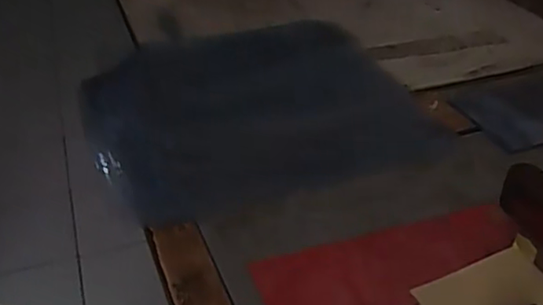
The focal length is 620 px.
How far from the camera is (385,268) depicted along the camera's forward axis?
1.352 feet

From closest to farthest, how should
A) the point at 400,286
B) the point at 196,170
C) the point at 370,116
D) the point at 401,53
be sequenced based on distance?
the point at 400,286 < the point at 196,170 < the point at 370,116 < the point at 401,53

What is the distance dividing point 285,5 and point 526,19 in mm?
292

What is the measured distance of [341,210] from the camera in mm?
463

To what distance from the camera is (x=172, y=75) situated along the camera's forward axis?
0.616 meters

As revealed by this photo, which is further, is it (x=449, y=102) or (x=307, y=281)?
(x=449, y=102)

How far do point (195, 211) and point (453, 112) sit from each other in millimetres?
268

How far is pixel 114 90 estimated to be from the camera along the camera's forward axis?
0.599 metres

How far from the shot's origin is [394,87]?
604 mm

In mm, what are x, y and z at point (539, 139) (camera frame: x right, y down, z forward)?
(239, -12, 541)

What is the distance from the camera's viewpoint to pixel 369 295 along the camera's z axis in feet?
1.280

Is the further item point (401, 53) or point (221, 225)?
point (401, 53)

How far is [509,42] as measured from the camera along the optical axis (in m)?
0.668

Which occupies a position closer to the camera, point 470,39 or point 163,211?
point 163,211

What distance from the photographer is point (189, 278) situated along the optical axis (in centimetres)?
40.9

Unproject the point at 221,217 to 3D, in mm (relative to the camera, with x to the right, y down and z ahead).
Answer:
(-36, 48, 457)

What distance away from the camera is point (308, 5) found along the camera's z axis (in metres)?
0.787

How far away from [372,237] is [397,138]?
0.134 metres

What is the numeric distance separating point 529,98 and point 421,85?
0.104 metres

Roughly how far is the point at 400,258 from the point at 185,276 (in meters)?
0.146

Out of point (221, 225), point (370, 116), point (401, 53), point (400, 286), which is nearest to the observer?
point (400, 286)

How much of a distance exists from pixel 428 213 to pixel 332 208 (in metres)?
0.072

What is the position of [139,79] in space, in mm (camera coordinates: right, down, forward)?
(-128, -70, 613)
